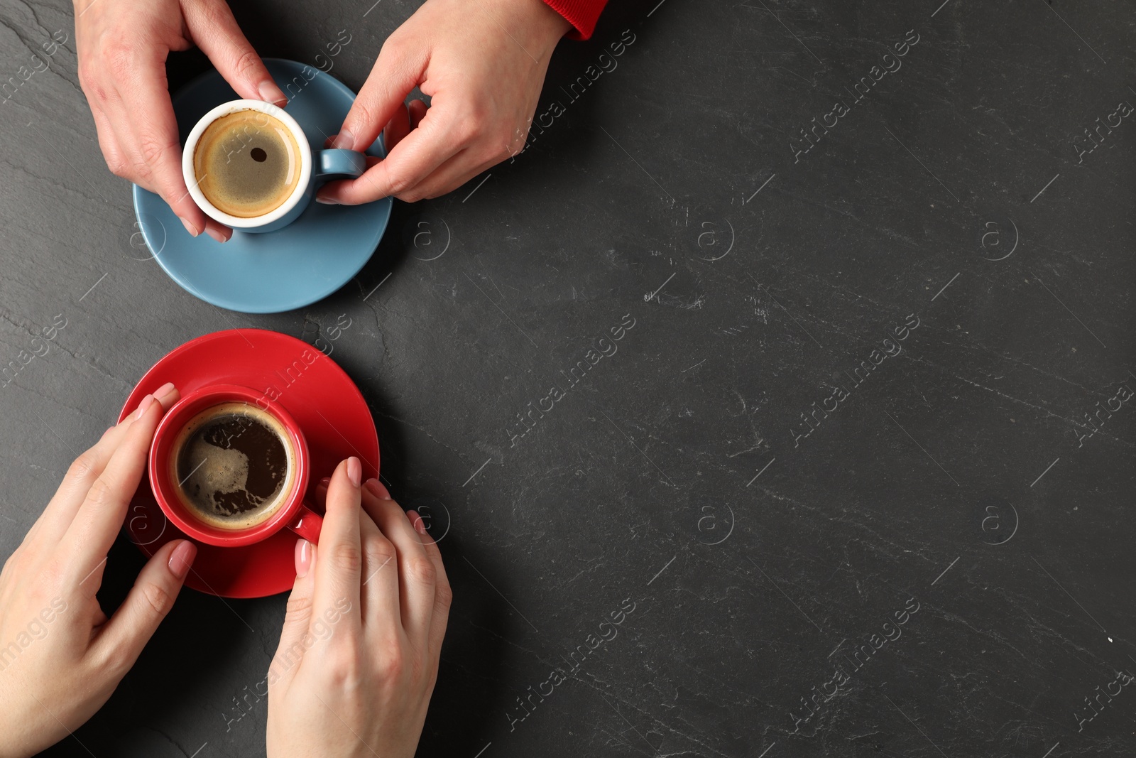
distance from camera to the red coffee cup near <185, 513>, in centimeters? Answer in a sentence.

Measured from the camera, the red coffee cup near <185, 513> is 38.0cm away.

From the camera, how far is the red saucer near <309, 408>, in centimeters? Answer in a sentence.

From the lens, the red saucer near <309, 408> is about 41.8cm away.

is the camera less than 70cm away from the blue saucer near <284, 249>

Yes

